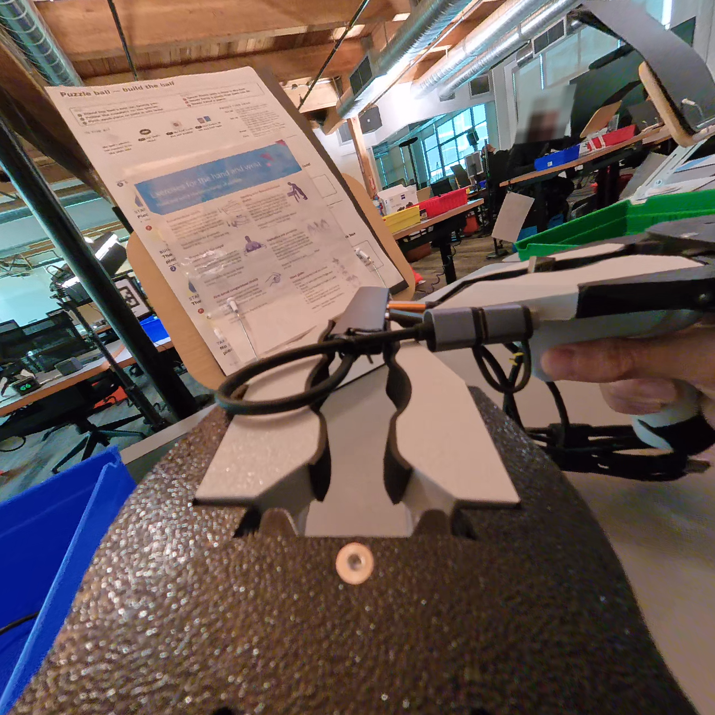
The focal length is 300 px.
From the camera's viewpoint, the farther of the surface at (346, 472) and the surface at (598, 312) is the surface at (346, 472).
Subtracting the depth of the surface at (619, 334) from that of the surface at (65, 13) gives 2.588 m.
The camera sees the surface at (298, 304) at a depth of 0.395 m.
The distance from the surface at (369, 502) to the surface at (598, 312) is 0.222 m.
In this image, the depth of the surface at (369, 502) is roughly 0.264 m.
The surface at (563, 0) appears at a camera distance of 4.504 m.
